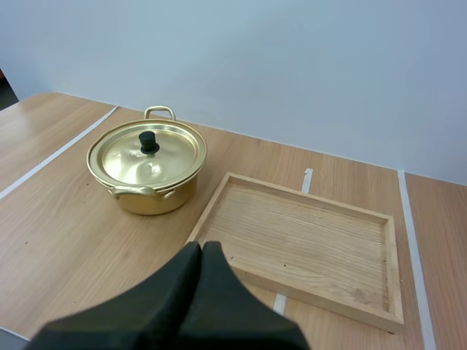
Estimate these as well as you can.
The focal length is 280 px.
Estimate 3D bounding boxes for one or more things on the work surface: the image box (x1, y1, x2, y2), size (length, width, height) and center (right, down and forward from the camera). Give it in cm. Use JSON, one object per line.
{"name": "wooden tray", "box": [188, 173, 404, 332], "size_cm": [25.2, 15.6, 2.2], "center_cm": [8.2, 8.4, 37.5]}
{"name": "gold pot with lid", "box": [87, 106, 207, 215], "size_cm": [16.5, 15.3, 8.9], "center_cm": [-12.5, -1.6, 41.4]}

